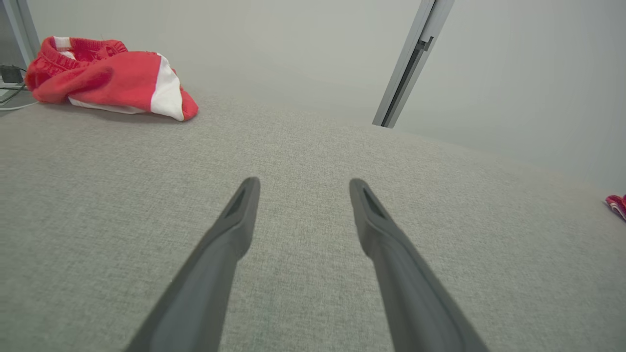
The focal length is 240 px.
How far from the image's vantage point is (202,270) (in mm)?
63

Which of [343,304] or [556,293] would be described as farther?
[556,293]

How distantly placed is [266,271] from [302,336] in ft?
0.147

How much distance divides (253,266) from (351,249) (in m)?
0.075

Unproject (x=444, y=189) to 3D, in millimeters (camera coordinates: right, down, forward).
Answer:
(155, 27, 280)

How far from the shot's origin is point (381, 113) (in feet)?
2.344

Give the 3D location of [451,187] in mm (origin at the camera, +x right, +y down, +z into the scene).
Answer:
(168, 24, 290)

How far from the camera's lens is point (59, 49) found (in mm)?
316

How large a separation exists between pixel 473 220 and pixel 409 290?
0.234 metres

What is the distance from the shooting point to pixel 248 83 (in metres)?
0.671

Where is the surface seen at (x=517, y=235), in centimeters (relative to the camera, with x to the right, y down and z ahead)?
(21.0, 7.1, 23.9)

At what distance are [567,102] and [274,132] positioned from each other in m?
0.872

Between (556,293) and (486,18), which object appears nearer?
(556,293)

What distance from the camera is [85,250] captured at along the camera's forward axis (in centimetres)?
14.8

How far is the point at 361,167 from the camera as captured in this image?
28.1 cm

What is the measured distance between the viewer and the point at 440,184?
11.40 inches

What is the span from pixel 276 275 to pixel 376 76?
616 millimetres

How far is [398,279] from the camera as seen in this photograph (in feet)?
0.207

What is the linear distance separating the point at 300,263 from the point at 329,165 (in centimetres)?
12.9

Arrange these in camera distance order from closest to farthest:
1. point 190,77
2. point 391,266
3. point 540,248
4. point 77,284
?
point 391,266 < point 77,284 < point 540,248 < point 190,77

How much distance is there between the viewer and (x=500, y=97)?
66.5cm

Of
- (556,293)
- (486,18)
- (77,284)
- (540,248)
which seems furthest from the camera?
(486,18)
